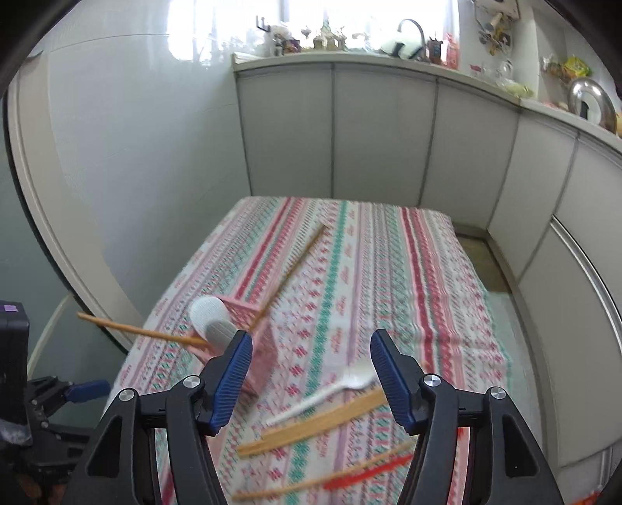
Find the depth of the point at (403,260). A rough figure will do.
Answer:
Approximately 46 centimeters.
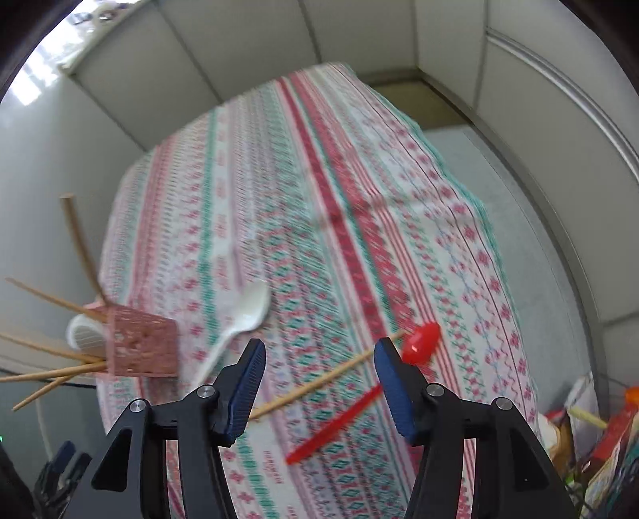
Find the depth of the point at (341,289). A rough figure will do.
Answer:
Approximately 23 centimeters.
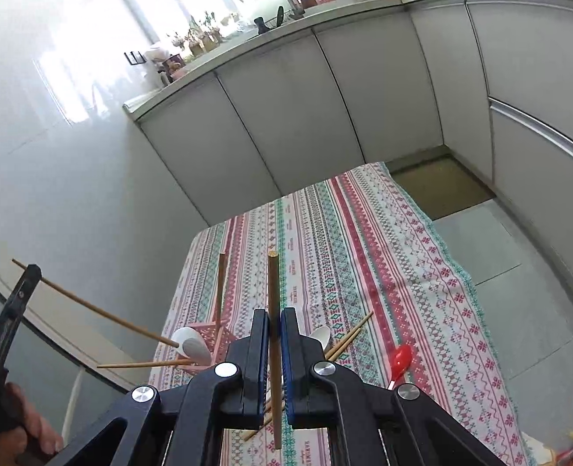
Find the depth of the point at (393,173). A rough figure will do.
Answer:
Approximately 118 centimeters.
